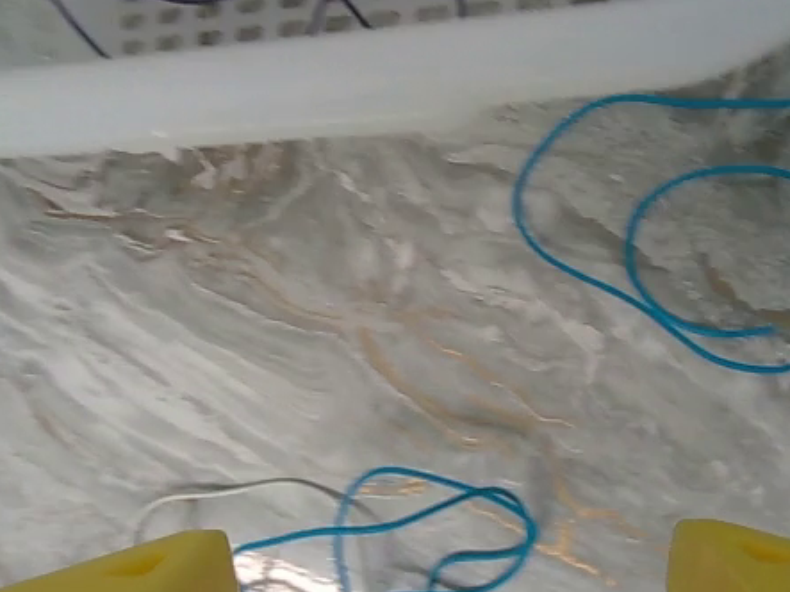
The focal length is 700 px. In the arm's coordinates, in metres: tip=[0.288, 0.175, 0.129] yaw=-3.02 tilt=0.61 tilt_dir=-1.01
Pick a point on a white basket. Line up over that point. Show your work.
White basket: at (405, 63)
Where the gripper would land: (560, 453)
Gap right in the image: about -0.007 m
Gap up in the image: about 0.072 m
Image right, in the arm's axes = (cos(yaw), sin(yaw)) = (cos(-3.02), sin(-3.02)) = (-0.993, -0.121)
Image up, in the arm's axes = (-sin(yaw), cos(yaw)) = (0.121, -0.993)
Move = gap right * image right + gap up * image up = -0.007 * (-0.993, -0.121) + 0.072 * (0.121, -0.993) = (0.016, -0.071) m
Target = tip + move = (0.288, 0.175) + (0.016, -0.071) = (0.304, 0.104) m
Distance to move = sqrt(0.016^2 + (-0.071)^2) = 0.073 m
Lined up already (within 0.02 m)? 0.073 >= 0.02, so no
